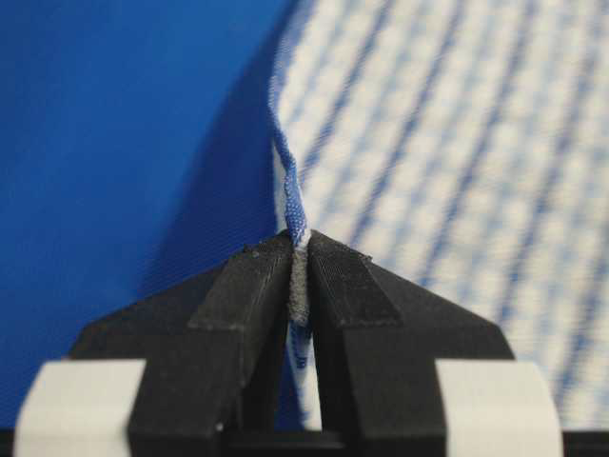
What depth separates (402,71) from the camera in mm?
221

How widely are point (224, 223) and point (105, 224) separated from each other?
0.039 metres

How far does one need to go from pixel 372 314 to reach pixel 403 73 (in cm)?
14.3

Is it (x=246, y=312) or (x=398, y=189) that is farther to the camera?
(x=398, y=189)

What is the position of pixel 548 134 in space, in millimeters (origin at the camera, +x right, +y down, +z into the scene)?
(90, -32, 213)

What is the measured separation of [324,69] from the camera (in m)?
0.220

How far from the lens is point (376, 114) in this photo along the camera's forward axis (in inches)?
8.42

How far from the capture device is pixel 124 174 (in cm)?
20.5

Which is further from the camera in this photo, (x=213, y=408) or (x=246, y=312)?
(x=246, y=312)

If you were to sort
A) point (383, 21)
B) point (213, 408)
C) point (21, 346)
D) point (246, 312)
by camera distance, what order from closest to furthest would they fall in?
point (213, 408) < point (246, 312) < point (21, 346) < point (383, 21)

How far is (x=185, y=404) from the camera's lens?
7.3cm

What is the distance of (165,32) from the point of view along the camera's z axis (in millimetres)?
228

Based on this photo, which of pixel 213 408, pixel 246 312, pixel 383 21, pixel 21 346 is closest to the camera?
pixel 213 408

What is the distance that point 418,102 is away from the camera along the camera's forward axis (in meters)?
0.216

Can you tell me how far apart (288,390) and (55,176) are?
0.348 ft

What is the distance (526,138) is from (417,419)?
0.532ft

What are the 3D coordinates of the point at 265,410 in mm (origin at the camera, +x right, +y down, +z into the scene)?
(-6, 37, 122)

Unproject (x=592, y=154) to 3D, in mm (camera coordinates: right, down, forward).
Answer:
(104, -24, 211)

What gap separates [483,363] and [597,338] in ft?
0.418

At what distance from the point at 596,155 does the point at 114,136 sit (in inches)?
6.62

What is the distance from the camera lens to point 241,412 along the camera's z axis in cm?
9.2

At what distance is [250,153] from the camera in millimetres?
209
